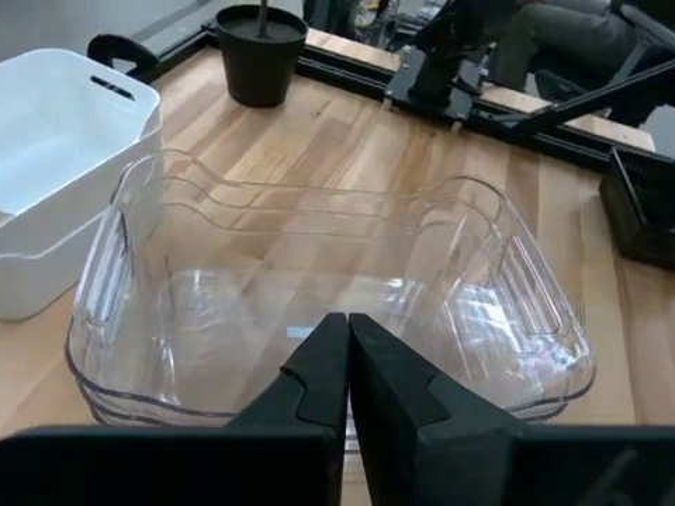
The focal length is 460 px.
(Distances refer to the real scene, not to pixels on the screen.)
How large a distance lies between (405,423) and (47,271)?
1.199 feet

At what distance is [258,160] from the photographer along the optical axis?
0.553m

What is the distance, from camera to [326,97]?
2.264 ft

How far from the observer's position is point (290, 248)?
465 millimetres

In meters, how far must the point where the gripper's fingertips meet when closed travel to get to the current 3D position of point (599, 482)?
0.075

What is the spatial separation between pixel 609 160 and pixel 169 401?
608 millimetres

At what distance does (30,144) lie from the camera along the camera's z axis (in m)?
0.426

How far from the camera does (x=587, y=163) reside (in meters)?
0.676

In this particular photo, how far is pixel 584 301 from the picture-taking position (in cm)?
49.0

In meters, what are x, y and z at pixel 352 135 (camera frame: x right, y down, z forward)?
(0.019, -0.162, 0.631)

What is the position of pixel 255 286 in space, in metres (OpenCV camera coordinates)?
(-0.078, 0.031, 0.423)

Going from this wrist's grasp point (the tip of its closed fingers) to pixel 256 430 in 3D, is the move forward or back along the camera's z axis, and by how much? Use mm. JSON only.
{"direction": "back", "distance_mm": 74}

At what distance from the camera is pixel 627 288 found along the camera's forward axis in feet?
1.695

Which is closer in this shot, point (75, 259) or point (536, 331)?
point (536, 331)

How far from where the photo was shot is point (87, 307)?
0.707 feet

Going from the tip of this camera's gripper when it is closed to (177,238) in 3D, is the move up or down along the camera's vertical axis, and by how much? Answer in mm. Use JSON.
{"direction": "up", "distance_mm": 35}

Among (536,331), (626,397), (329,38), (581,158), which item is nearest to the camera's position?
(536,331)

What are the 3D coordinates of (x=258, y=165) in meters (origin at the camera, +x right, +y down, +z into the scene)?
(-0.097, -0.106, 0.548)

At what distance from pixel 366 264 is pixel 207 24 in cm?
53.0

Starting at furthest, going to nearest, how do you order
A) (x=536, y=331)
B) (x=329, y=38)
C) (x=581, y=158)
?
(x=329, y=38)
(x=581, y=158)
(x=536, y=331)

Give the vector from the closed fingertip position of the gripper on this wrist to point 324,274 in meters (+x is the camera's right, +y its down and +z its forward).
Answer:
(-0.018, 0.001, 0.338)

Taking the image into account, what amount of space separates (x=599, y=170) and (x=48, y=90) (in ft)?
2.311

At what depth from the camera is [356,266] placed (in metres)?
0.464

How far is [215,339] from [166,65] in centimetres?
46.3

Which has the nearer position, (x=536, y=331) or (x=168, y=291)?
(x=536, y=331)

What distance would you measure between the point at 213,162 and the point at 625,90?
1.727ft

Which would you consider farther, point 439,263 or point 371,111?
point 371,111
